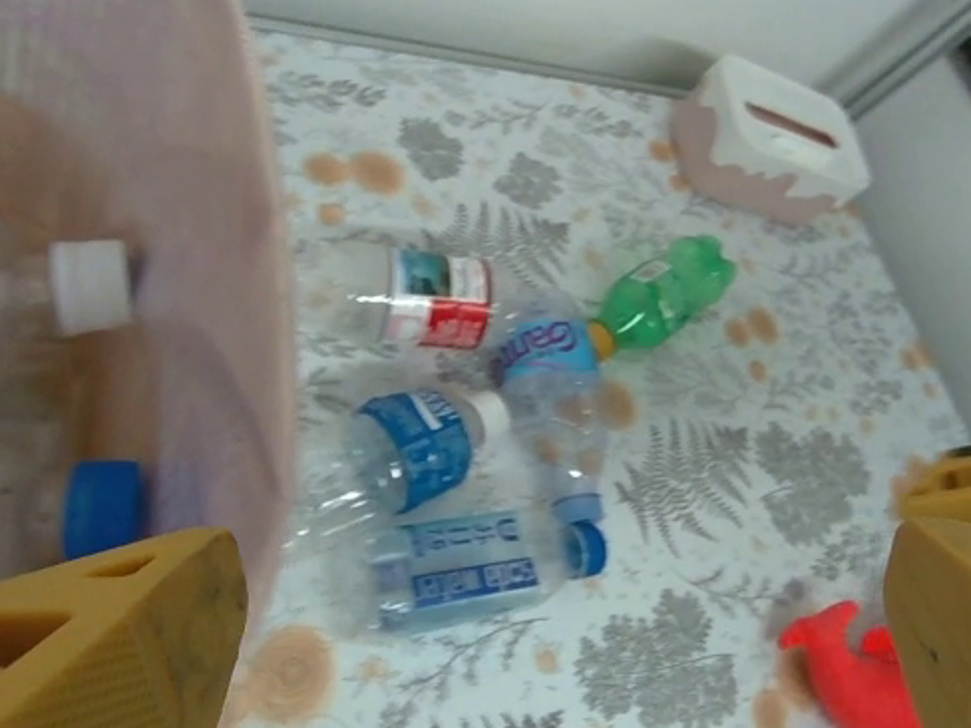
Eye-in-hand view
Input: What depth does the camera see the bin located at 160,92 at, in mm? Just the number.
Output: 225
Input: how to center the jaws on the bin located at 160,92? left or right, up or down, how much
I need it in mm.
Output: left 116, then up 22
